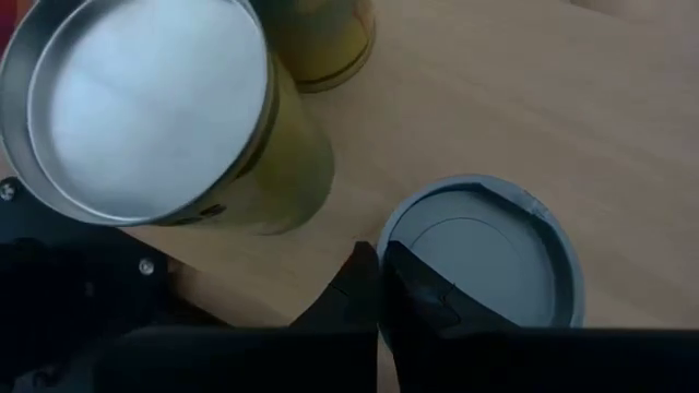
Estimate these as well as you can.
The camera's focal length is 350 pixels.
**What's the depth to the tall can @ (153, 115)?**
8.3 centimeters

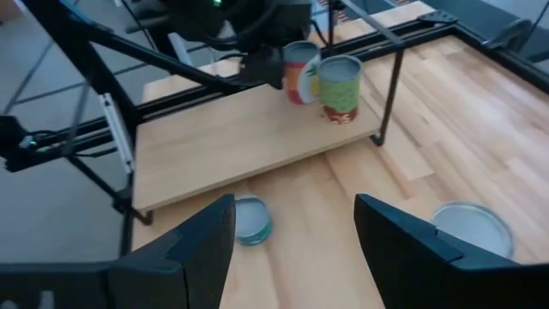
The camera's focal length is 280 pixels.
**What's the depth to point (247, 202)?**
40.2 centimeters

